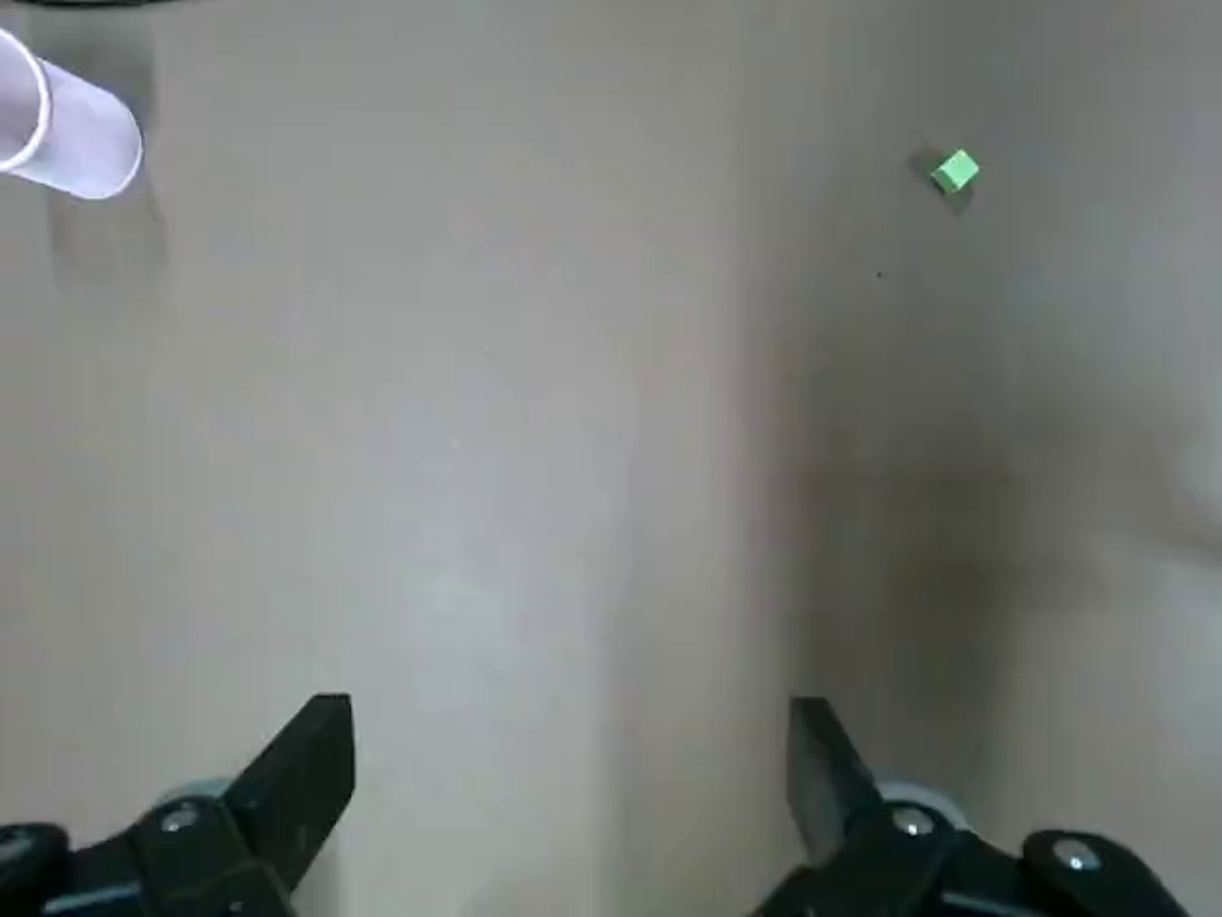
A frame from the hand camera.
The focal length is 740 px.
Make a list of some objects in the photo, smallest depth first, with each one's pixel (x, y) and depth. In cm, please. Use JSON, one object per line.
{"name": "white plastic cup", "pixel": [63, 132], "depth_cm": 51.0}
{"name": "small green cube", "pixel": [951, 176], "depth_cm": 53.2}

